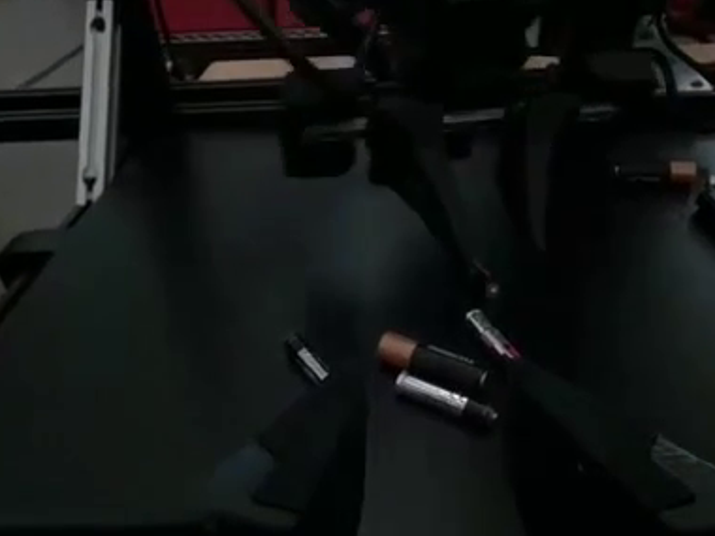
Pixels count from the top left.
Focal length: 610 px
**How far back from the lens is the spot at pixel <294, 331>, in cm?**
Roughly 30.1 cm.

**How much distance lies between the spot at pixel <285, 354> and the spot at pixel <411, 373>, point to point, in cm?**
Just about 6.2 cm.

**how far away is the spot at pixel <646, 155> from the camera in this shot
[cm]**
It's roughly 42.1 cm from the lens.

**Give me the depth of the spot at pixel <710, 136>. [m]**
It's roughly 0.438 m from the lens.

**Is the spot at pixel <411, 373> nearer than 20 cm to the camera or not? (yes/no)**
no

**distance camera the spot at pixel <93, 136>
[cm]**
Approximately 43.7 cm.

